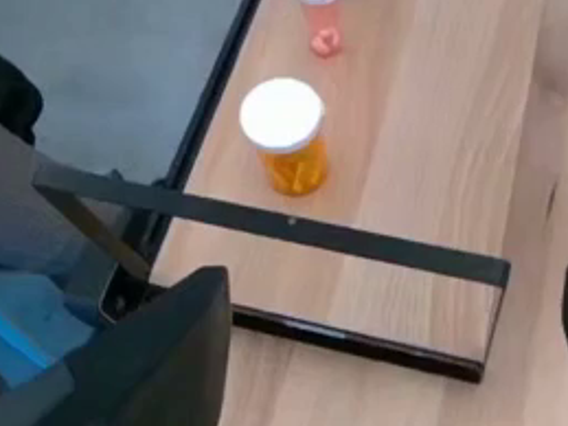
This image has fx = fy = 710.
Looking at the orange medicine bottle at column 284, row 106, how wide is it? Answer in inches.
1.6 in

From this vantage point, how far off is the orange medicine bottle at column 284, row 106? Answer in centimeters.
38.6 cm

